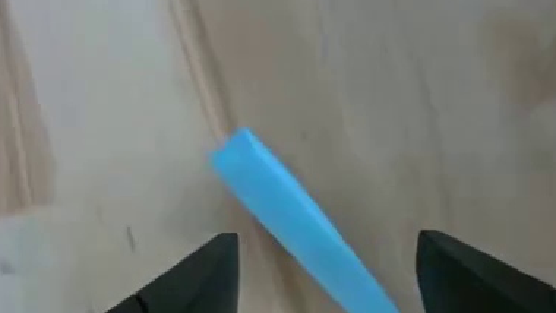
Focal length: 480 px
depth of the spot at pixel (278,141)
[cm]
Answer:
14.6 centimeters
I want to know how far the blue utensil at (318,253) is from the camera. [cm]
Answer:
13.8 centimeters
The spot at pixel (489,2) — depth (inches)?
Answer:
5.7 inches
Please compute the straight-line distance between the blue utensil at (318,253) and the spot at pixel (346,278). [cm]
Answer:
1.1 centimeters
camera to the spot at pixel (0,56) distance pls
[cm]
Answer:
15.5 centimeters
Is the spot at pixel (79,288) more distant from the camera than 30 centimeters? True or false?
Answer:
false
